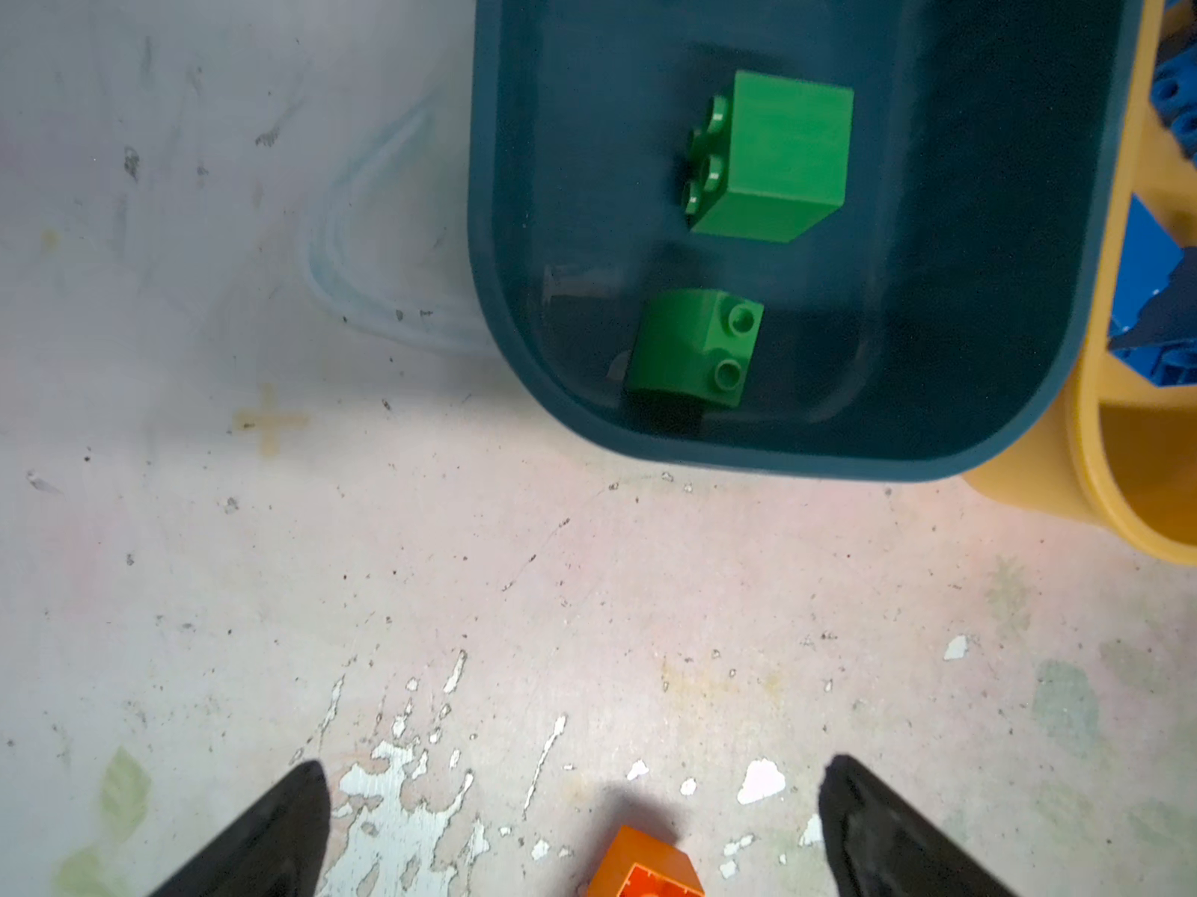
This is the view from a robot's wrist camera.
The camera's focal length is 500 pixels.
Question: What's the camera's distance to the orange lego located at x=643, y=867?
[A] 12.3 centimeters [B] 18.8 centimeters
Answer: B

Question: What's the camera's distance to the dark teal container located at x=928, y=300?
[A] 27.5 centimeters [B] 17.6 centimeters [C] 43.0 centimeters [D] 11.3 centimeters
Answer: B

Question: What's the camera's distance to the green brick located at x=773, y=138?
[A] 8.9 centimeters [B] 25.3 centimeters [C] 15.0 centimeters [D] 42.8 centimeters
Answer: C

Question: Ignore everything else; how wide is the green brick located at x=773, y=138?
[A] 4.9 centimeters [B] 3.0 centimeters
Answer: A

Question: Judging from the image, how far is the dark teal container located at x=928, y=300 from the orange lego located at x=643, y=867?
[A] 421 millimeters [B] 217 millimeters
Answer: B

